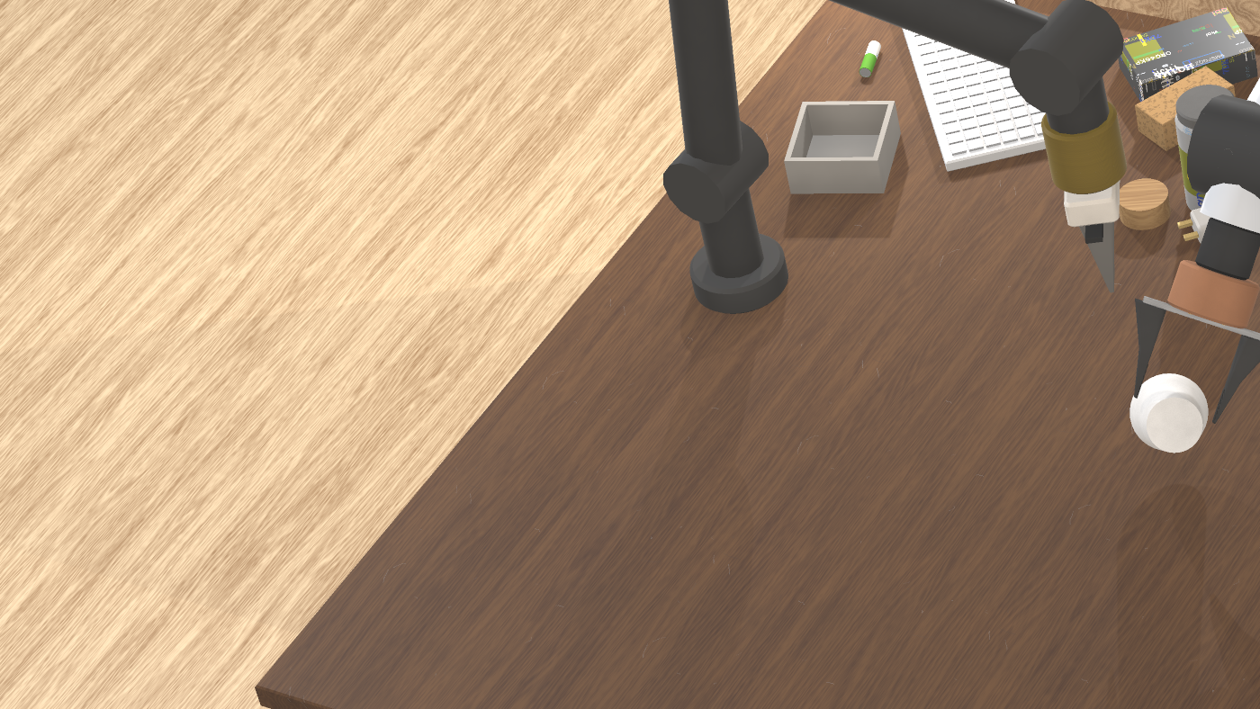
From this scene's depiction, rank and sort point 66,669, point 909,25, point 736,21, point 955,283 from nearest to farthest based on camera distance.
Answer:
point 909,25 → point 955,283 → point 66,669 → point 736,21

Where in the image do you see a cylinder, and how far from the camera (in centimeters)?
(1144, 204), 476.4 centimeters

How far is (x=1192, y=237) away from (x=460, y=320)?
56.06 inches

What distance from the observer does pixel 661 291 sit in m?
4.85

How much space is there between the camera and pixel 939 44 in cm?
506.2

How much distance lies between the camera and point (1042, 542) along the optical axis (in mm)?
4437

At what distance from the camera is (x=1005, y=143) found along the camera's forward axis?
16.103ft

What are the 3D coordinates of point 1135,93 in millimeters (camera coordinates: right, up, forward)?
(555, 287, 4953)

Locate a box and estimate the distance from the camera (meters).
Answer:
(1187,53), 4.930 meters

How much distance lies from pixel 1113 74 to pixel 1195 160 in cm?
62.0

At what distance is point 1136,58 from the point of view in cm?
494.0

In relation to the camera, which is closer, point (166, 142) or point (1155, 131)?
point (1155, 131)

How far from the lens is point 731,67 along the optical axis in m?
4.62

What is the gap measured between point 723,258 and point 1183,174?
49.3 centimetres

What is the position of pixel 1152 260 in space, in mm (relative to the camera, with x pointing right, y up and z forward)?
(548, 99, 4734)

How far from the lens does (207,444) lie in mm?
5800

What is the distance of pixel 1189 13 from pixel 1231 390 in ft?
3.76

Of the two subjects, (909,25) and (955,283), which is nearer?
(909,25)

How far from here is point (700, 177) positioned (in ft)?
15.36
